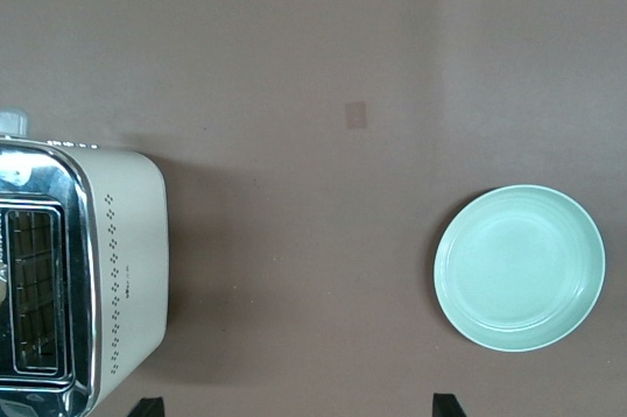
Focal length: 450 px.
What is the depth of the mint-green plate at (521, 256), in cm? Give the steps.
True size ≈ 19.8 cm
Edges: (435, 268), (604, 268)
Apparent size = 604 - 435 = 169 px
Depth = focal length * true size / apparent size = 450 * 19.8 / 169 = 52.7 cm
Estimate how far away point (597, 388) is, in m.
0.567
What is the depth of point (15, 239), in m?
0.373
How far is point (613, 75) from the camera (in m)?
0.513
